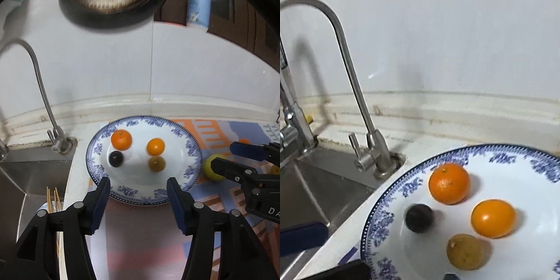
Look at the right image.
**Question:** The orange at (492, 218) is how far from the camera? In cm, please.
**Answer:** Measured from the camera, the orange at (492, 218) is 20.4 centimeters away.

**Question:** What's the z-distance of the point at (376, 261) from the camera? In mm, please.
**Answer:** From where the picture was taken, the point at (376, 261) is about 221 millimeters away.

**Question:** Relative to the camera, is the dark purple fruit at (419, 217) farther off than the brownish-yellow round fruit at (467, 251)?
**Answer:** Yes

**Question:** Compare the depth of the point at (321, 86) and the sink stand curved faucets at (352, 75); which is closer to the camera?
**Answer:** Between the point at (321, 86) and the sink stand curved faucets at (352, 75), the one closer to the camera is the sink stand curved faucets at (352, 75).

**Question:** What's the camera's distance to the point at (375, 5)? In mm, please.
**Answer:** The point at (375, 5) sits 380 millimeters from the camera.

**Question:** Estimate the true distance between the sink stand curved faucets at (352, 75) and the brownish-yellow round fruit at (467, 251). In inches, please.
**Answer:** The straight-line distance between the sink stand curved faucets at (352, 75) and the brownish-yellow round fruit at (467, 251) is 9.6 inches.

